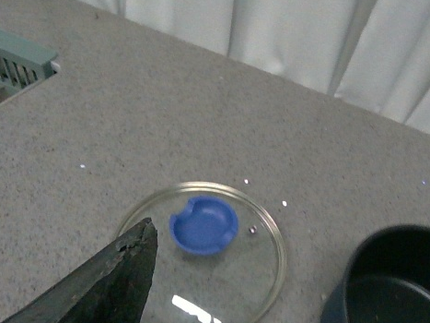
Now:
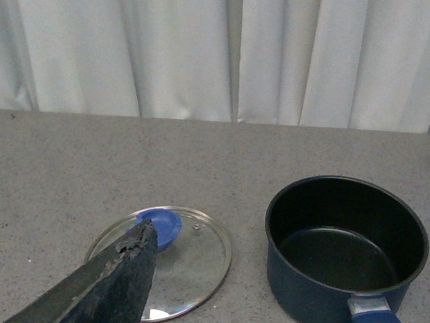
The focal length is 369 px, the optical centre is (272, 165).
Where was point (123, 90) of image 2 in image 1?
[218, 22]
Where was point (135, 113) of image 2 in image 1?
[223, 51]
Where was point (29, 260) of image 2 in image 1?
[62, 204]
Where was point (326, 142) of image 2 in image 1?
out of view
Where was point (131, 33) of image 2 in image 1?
out of view
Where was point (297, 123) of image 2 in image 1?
[404, 120]
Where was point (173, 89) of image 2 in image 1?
[273, 36]
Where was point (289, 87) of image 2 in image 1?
[411, 76]
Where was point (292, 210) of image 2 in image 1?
[375, 255]
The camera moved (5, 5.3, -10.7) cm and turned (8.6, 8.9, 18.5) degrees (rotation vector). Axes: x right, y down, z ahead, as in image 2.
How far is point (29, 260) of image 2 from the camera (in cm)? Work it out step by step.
Match in image 1: (62, 204)
Lens distortion: small
Corrected for the turn = (62, 204) rotated by (-8.6, -8.9, -18.5) degrees = (5, 354)
Shift in y = 354 - 260 = 94 px
Pixels from centre = 354 - 165 = 189 px
Depth = (focal length * move down - pixels from centre * move ahead) / shift = (369 * 5.3 - 189 * (-10.7)) / 94 = (1955.7 - (-2022.3)) / 94 = 3978 / 94 = 42.3 cm
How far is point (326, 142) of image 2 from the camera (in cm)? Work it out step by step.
Match in image 1: out of view, so can't triangulate
Depth: about 69.2 cm
